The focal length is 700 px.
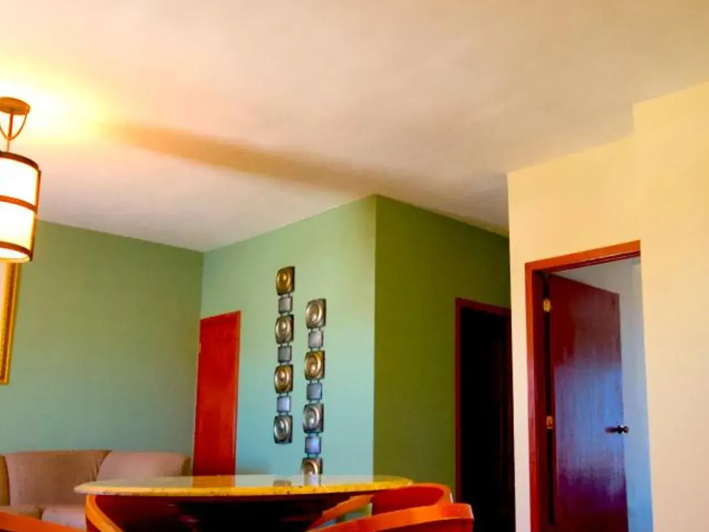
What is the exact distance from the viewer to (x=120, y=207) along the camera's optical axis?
5.97 metres

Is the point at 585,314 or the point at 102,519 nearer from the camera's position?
the point at 102,519

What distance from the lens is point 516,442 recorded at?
4.42 m

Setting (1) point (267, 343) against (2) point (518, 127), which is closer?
(2) point (518, 127)

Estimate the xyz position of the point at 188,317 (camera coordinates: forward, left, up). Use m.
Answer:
(6.94, 1.56, -0.54)

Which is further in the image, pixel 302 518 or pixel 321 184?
pixel 321 184

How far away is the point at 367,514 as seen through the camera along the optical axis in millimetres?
4457

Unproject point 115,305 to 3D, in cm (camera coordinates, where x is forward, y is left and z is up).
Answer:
(657, 212, -40)

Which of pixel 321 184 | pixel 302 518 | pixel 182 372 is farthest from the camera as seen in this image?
pixel 182 372

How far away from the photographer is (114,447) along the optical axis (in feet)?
20.6

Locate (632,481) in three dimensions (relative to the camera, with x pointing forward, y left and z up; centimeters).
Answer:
(530, -227, -176)

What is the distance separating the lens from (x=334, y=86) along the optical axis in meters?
3.92

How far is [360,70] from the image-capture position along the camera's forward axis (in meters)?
3.75

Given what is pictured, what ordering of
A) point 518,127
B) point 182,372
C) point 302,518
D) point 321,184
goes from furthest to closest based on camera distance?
point 182,372 → point 321,184 → point 518,127 → point 302,518

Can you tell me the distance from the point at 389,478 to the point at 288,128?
2620 millimetres

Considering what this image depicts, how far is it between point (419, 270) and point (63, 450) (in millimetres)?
3290

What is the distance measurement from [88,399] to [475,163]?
3913 mm

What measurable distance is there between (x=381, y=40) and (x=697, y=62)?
5.17ft

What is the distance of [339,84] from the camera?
3.89 metres

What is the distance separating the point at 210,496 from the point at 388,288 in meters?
3.62

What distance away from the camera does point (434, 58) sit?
359 centimetres

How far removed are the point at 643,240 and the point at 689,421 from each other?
0.99 meters

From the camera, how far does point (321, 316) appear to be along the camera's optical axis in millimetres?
5626
